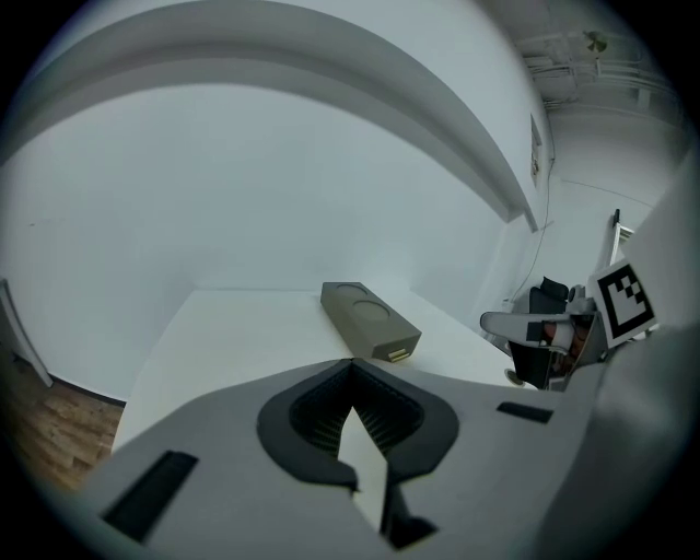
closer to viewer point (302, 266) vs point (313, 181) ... Point (313, 181)
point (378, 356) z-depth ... 25.2 centimeters
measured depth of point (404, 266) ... 66.0 centimeters
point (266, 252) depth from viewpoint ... 42.3 centimeters
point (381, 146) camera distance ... 43.6 centimeters
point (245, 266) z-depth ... 40.9 centimeters
